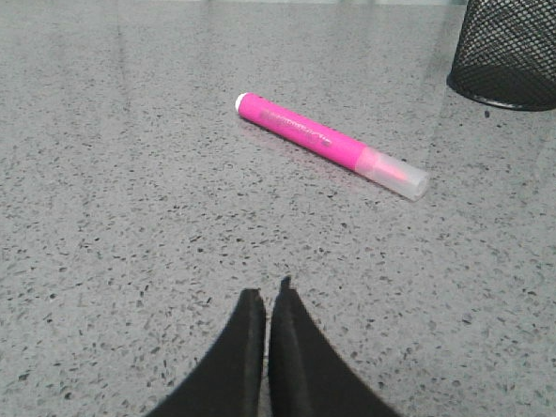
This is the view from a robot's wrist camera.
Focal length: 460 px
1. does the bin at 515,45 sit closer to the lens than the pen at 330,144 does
No.
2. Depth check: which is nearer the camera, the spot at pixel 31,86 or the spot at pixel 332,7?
The spot at pixel 31,86.
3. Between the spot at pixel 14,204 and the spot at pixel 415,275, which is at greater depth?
The spot at pixel 14,204.
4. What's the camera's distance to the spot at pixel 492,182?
About 0.248 metres.
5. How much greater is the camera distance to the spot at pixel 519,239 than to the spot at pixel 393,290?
About 0.028 metres.
